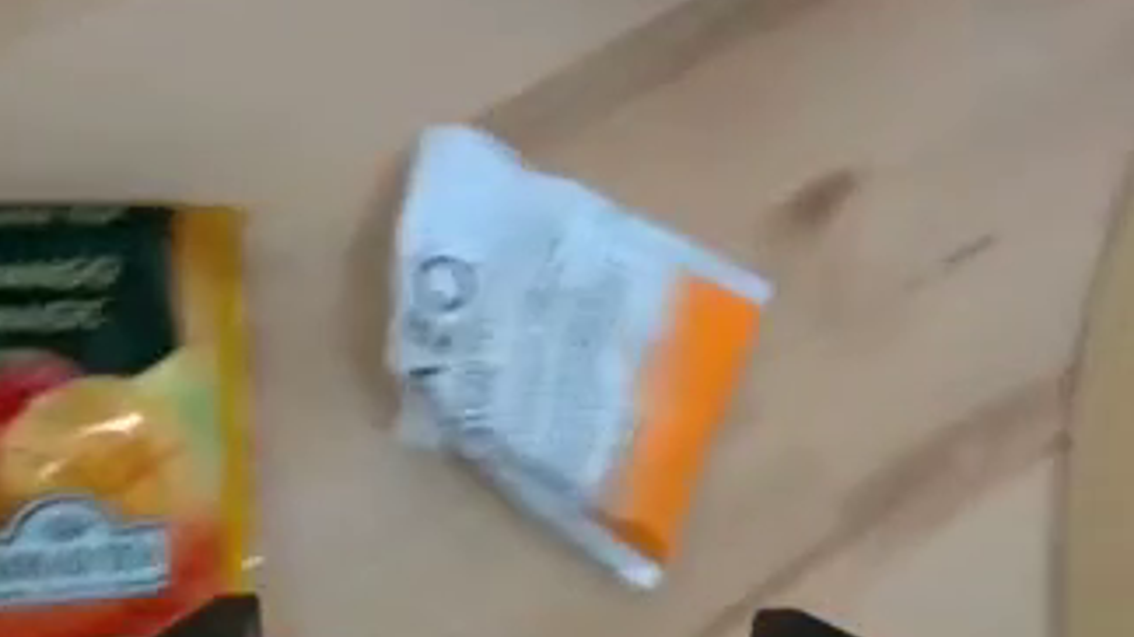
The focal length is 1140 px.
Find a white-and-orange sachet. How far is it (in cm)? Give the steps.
Location: (568, 344)
Edges: (479, 475), (618, 208)
Size in the image = √((618 − 479)² + (475 − 208)²) = 301 px
Actual size ≈ 6.9 cm
Distance from the camera = focal length × actual size ÷ size in the image = 1140 × 6.9 ÷ 301 = 26.1 cm
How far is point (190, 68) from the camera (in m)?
0.24
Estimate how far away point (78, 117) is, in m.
0.24
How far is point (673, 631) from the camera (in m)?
0.31
